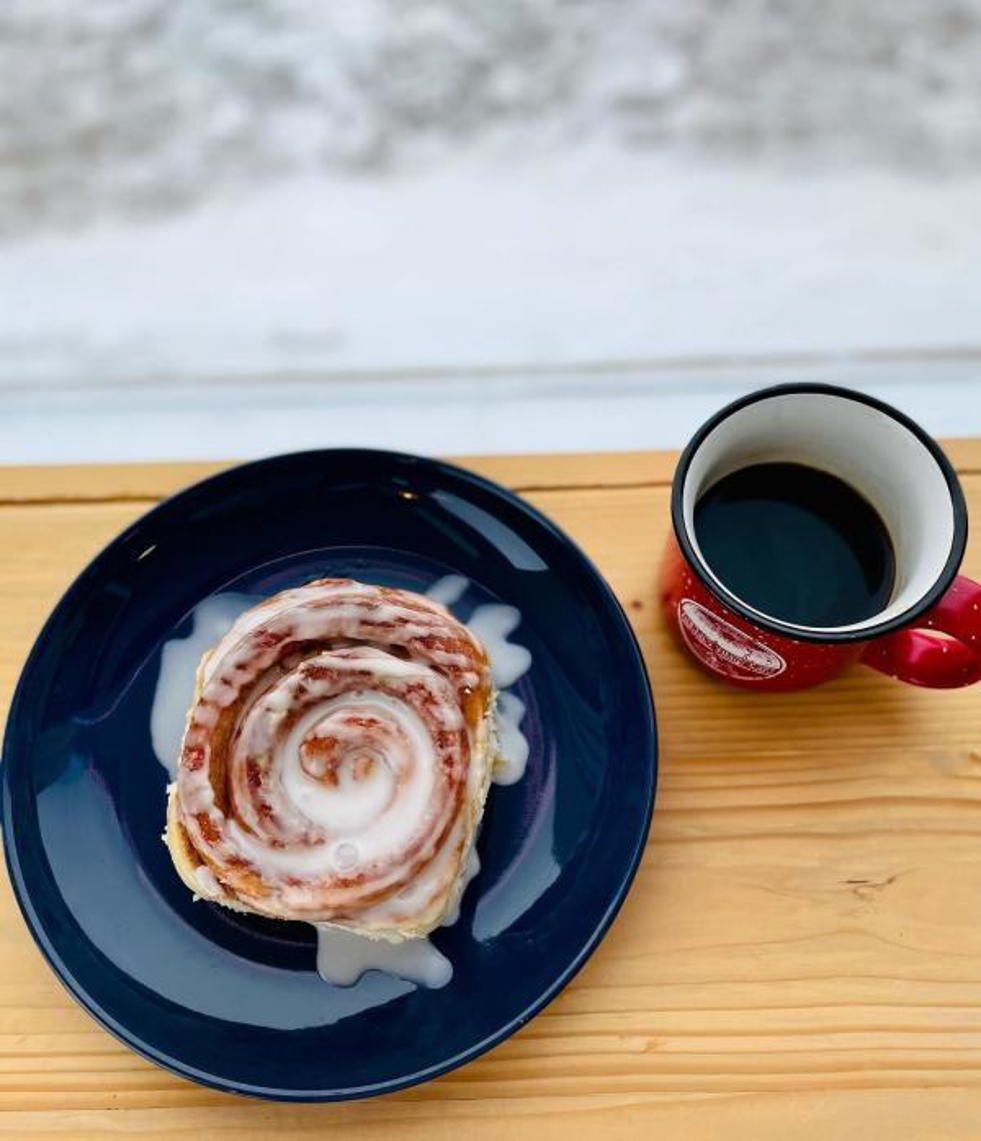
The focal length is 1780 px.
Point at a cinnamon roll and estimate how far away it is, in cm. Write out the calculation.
Position in the image: (335, 762)
Opposite edges: (283, 916), (394, 592)
Size in pixels = sqrt((394 - 283)^2 + (916 - 592)^2) = 342 px
True size: about 10.3 cm
Depth = focal length * true size / size in pixels = 1780 * 10.3 / 342 = 53.6 cm
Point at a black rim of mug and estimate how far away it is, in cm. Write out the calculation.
Position in the image: (775, 621)
Opposite edges: (674, 478), (958, 563)
Size in pixels = sqrt((958 - 674)^2 + (563 - 478)^2) = 296 px
True size: about 8.6 cm
Depth = focal length * true size / size in pixels = 1780 * 8.6 / 296 = 51.7 cm
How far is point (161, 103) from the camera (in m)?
0.69
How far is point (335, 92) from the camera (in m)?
0.69
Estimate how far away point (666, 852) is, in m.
0.57
